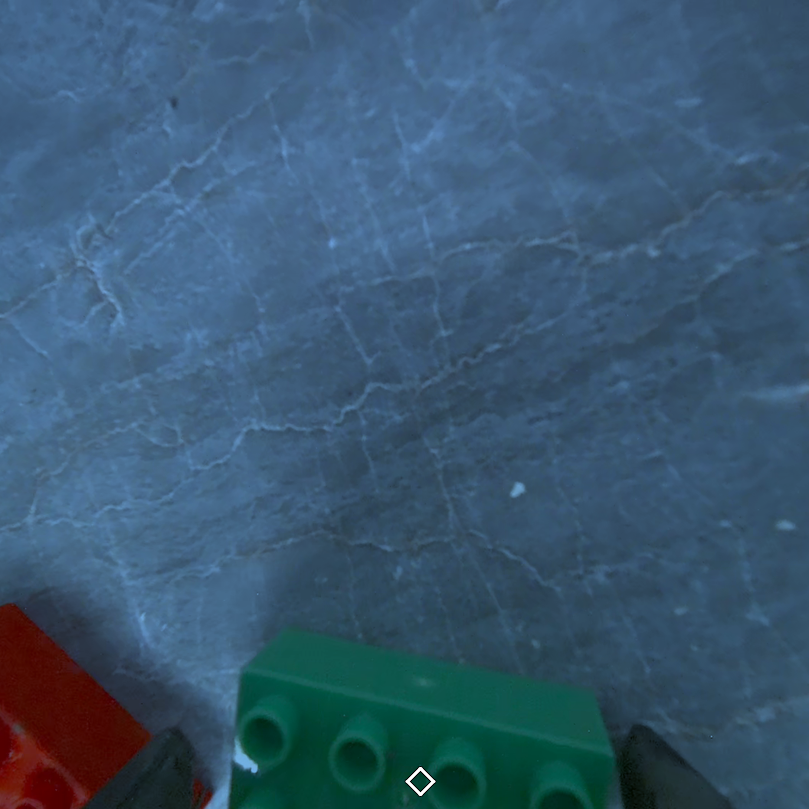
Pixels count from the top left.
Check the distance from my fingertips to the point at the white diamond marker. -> 1.2 centimeters
